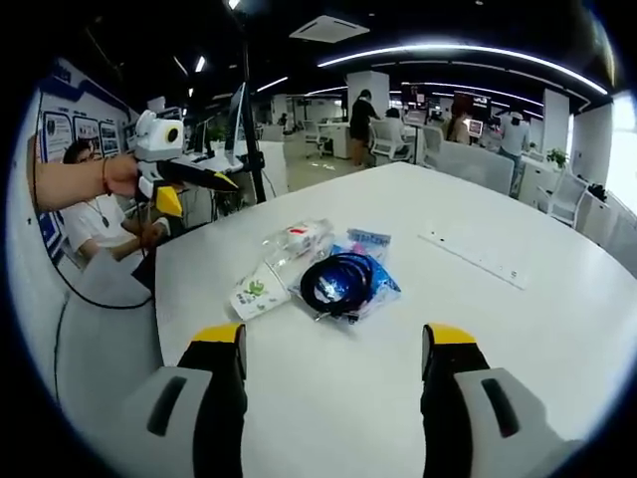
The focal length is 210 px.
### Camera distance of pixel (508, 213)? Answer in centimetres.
approximately 54.8 cm

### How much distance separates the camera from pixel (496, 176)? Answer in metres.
approximately 0.786 m

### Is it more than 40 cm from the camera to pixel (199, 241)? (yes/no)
yes

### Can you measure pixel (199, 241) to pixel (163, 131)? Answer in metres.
approximately 0.355 m

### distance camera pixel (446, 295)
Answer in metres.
approximately 0.313 m

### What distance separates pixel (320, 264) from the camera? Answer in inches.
approximately 14.0 in

